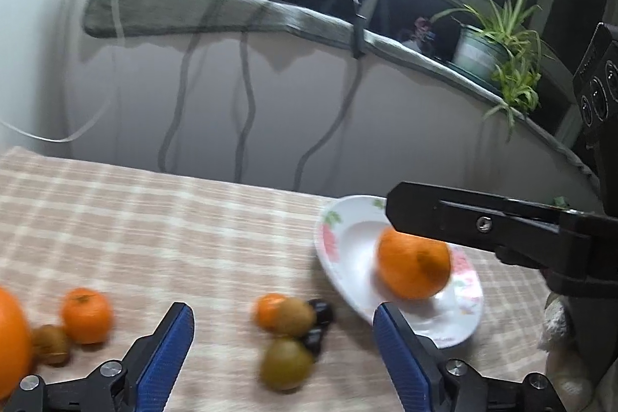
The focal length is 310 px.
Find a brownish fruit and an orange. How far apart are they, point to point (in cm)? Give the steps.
Brownish fruit: at (296, 317), depth ≈ 18.7 cm
Orange: at (413, 265), depth ≈ 22.5 cm
Offset across the image ≈ 9.7 cm
Depth offset = 22.5 - 18.7 = 3.8 cm
Total distance = √(offset across the image² + depth offset²) = √(9.7² + 3.8²) = 10.4 cm
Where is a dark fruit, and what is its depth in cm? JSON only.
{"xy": [288, 361], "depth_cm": 17.2}
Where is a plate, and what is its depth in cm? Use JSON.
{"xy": [349, 226], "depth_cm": 29.5}
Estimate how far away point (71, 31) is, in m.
0.316
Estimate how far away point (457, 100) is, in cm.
46.0
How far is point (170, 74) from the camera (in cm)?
40.3
